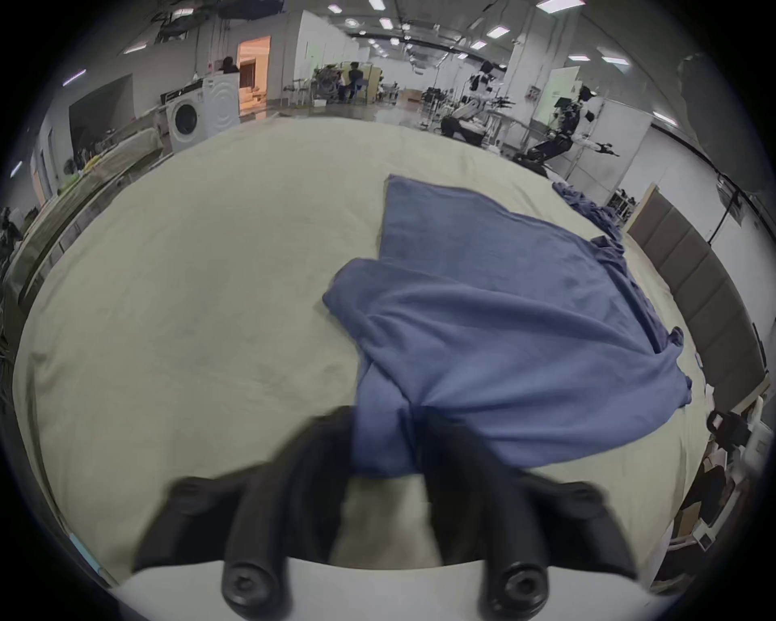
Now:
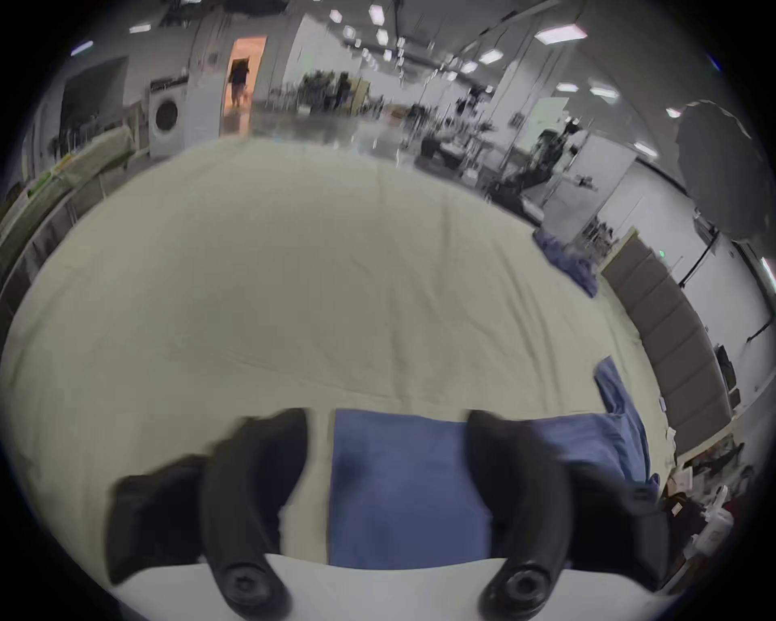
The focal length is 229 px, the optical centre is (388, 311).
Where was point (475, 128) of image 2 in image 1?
[492, 104]
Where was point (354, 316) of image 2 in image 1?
[387, 197]
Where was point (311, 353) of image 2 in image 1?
[353, 212]
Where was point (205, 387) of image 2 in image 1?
[261, 230]
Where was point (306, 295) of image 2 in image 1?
[347, 187]
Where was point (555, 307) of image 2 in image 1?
[575, 232]
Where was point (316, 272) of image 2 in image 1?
[354, 178]
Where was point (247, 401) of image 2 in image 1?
[298, 234]
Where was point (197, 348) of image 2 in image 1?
[257, 213]
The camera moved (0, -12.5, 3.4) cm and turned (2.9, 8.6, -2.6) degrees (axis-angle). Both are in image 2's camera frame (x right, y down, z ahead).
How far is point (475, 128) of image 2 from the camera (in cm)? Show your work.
Match in image 1: (492, 104)
Lens distortion: too large to triangulate
Depth ≈ 275.7 cm
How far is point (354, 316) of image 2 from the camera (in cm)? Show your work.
Match in image 1: (387, 197)
Lens distortion: too large to triangulate
Depth ≈ 21.7 cm
